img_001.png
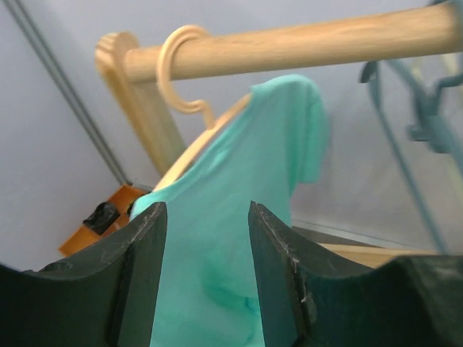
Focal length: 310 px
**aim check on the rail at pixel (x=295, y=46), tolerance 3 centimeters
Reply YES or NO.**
NO

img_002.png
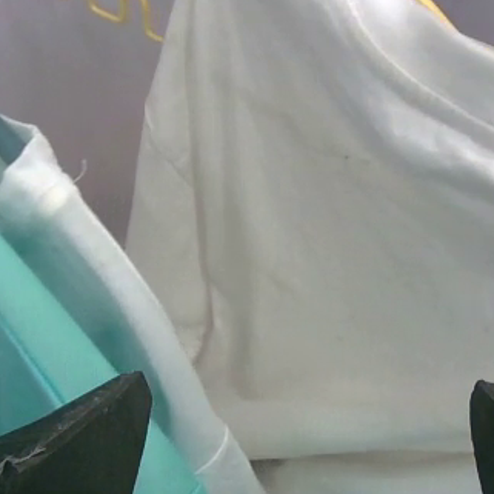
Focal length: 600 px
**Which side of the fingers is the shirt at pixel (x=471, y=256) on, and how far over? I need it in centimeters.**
6.4 to the right

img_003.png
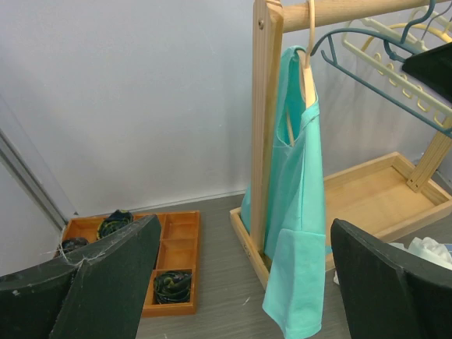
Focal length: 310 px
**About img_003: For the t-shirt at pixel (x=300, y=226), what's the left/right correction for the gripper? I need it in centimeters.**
5.8 to the right

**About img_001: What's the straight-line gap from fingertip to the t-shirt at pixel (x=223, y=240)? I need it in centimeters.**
21.8

